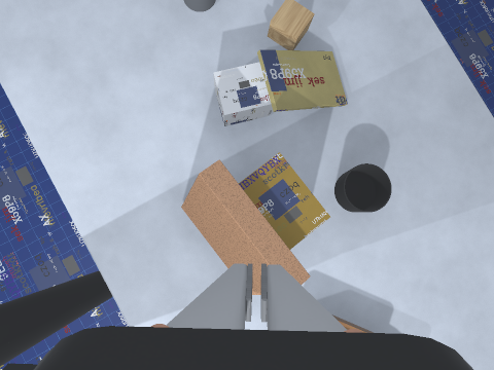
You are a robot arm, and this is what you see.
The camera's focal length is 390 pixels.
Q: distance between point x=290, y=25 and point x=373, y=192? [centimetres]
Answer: 23.0 centimetres
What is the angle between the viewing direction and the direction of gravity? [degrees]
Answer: 7 degrees
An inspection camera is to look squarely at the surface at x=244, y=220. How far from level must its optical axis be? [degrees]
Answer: 75 degrees
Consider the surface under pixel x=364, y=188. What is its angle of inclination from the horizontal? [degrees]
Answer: 0 degrees
